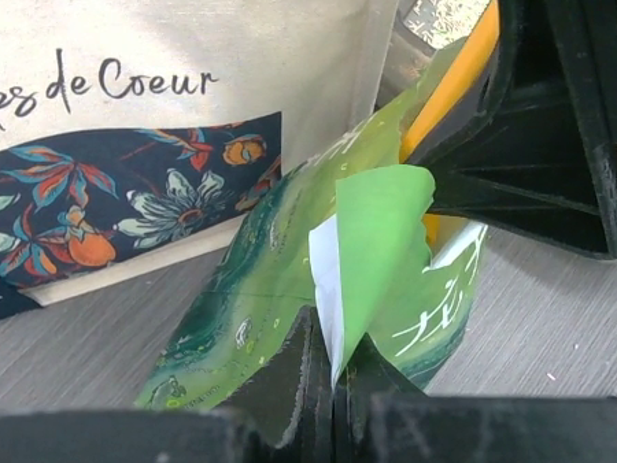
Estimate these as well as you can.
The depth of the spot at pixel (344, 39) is 251 millimetres.
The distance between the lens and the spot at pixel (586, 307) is 411 millimetres.
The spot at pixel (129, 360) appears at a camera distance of 386 millimetres.
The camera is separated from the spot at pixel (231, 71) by 248 millimetres.
